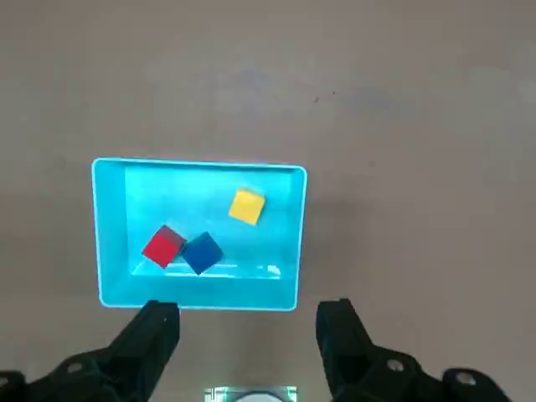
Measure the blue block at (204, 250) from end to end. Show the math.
Actual span ≈ 6.1 cm
Edge pixels: (187, 262), (216, 243)
Span in pixels = √((216 - 187)² + (262 - 243)²) = 35 px
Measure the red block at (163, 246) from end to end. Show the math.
Actual span ≈ 6.1 cm
Edge pixels: (154, 260), (174, 232)
Span in pixels = √((174 - 154)² + (260 - 232)²) = 34 px
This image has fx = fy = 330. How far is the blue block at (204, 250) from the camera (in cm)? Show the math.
Depth = focal length × actual span / span in pixels = 330 × 6.1 / 35 = 57.5 cm
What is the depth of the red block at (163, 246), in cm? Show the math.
Depth = focal length × actual span / span in pixels = 330 × 6.1 / 34 = 59.2 cm
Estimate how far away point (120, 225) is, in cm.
56.6
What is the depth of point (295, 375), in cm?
68.4
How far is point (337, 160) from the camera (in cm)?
59.2
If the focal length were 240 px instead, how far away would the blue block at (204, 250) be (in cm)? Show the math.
Depth = focal length × actual span / span in pixels = 240 × 6.1 / 35 = 41.8 cm
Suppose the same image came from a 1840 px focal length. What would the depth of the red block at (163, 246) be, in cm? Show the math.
Depth = focal length × actual span / span in pixels = 1840 × 6.1 / 34 = 330.1 cm
